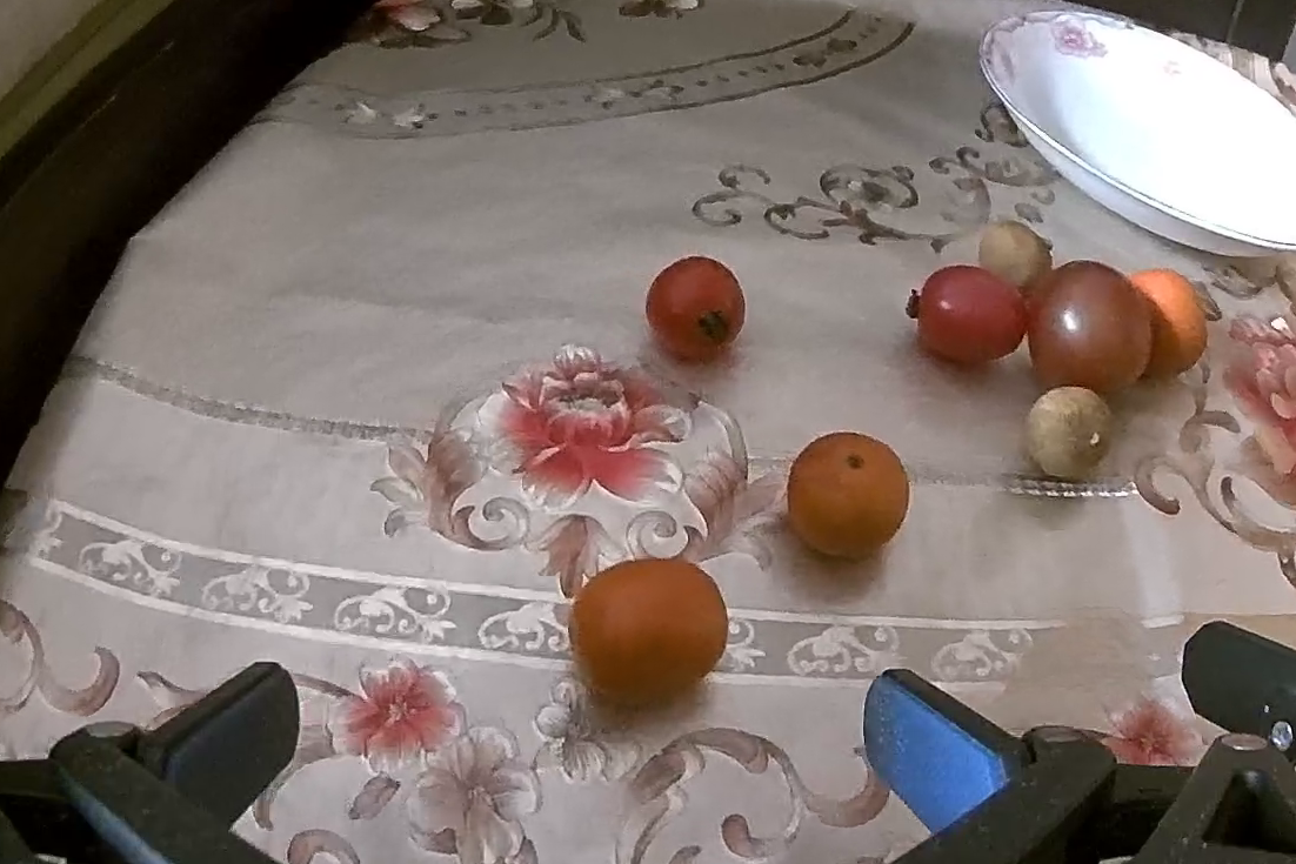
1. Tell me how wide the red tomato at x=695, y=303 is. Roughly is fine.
Probably around 3 cm.
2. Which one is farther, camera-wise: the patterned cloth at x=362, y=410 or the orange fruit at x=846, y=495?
My answer is the patterned cloth.
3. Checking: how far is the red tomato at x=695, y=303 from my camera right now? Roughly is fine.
Depth: 24 cm.
